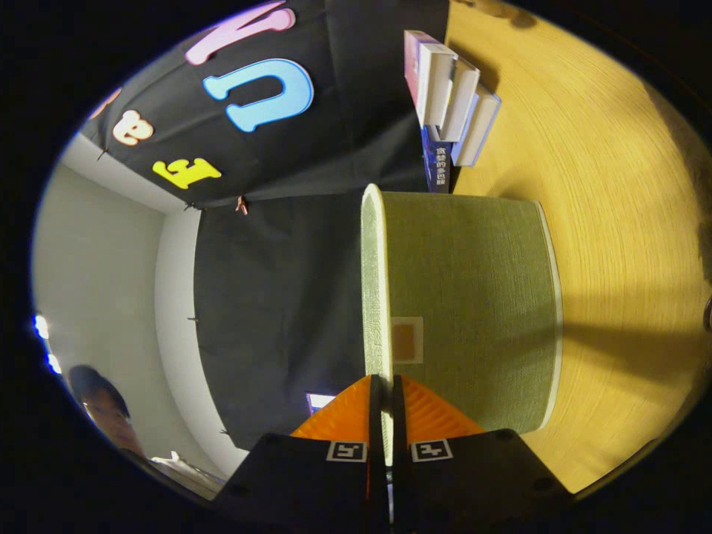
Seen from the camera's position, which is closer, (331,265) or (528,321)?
(528,321)

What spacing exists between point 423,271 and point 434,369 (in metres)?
0.09

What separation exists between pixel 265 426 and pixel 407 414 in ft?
4.98

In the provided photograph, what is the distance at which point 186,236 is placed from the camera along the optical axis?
4.758 feet

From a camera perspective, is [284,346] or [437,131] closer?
[437,131]

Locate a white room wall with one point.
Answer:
(108, 282)

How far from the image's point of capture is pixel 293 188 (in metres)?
1.20

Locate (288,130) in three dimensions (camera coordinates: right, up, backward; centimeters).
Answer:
(-26.5, 57.3, -73.9)

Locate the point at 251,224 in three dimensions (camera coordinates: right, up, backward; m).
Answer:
(-0.610, 0.282, -1.299)

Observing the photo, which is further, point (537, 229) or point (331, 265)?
point (331, 265)

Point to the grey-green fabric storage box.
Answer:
(471, 311)

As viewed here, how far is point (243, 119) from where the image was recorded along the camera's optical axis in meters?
0.63

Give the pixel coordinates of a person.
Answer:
(105, 411)

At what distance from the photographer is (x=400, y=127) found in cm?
75.6

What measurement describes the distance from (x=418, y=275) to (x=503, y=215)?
0.10 m

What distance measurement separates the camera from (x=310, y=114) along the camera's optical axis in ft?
2.15

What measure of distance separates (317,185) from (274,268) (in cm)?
52.7

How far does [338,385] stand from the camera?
1.02 meters

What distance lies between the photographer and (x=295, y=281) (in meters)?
1.16

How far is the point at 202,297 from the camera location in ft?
4.33

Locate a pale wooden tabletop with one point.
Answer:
[620,222]
